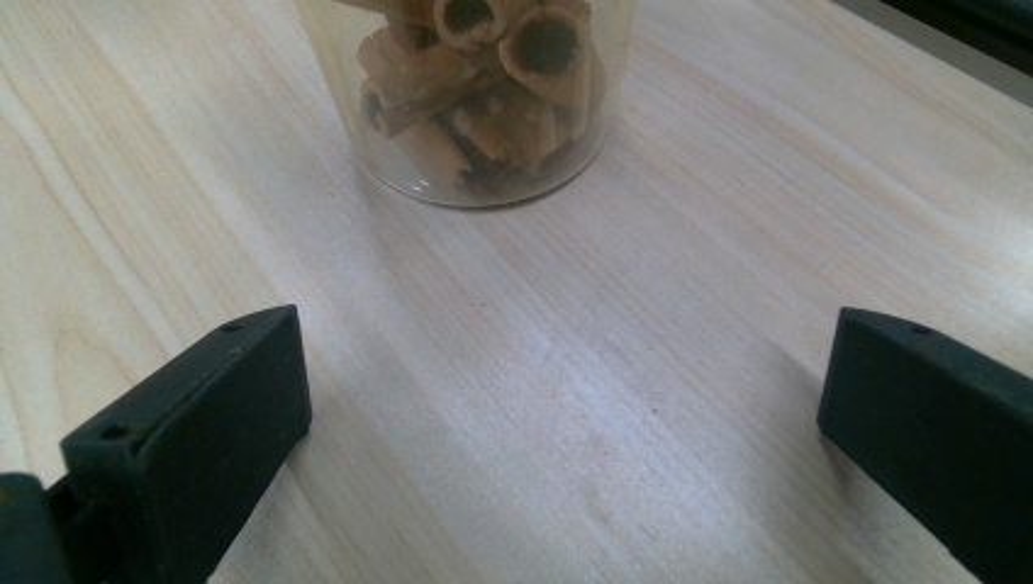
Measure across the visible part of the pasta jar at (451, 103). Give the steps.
Physical size ≈ 5.8 cm
Edge pixels: (337, 103), (612, 103)
Apparent size = 612 - 337 = 275 px
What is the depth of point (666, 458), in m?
0.094
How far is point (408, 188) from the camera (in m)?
0.117
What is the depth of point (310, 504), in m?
0.090
